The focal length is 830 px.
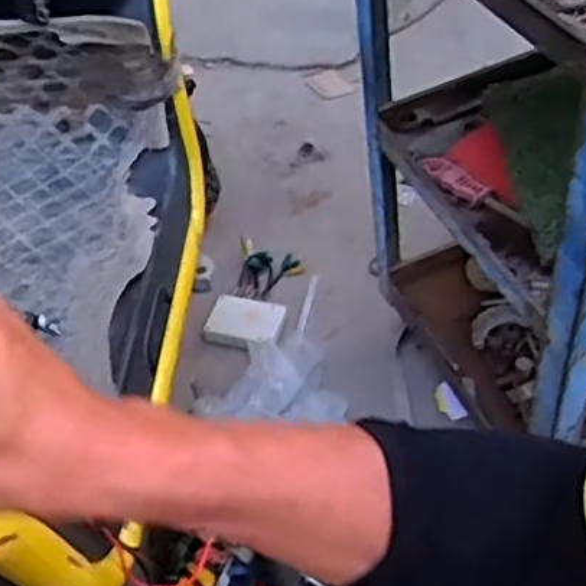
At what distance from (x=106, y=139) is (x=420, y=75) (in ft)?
3.57

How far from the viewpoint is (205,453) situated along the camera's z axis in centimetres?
37.0

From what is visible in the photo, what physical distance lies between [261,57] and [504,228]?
977 mm

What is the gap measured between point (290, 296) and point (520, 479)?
0.88 m

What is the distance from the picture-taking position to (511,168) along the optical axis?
90.7 cm

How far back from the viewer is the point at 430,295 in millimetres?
1205

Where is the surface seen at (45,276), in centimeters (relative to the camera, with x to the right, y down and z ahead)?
(-26.9, -1.9, 90.1)

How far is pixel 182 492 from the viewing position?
364mm

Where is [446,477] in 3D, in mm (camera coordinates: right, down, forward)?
(77, 92, 424)

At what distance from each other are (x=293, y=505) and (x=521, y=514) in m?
0.12

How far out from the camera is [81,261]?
909 mm

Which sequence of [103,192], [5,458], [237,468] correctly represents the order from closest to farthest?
[5,458] < [237,468] < [103,192]

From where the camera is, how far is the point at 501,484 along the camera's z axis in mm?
423

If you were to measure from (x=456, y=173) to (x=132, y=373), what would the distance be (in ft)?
1.34

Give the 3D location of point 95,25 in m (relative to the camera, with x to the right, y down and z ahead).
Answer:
(-0.223, -0.304, 0.922)

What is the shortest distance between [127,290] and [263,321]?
0.40m

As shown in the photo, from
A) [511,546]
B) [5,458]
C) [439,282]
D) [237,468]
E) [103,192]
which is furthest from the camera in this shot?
[439,282]

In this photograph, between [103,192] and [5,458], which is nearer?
[5,458]

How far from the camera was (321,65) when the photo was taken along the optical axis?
166.2cm

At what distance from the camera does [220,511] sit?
1.218ft

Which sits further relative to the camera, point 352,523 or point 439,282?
point 439,282

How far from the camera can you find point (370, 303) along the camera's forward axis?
129.9 cm

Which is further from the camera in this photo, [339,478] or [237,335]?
[237,335]
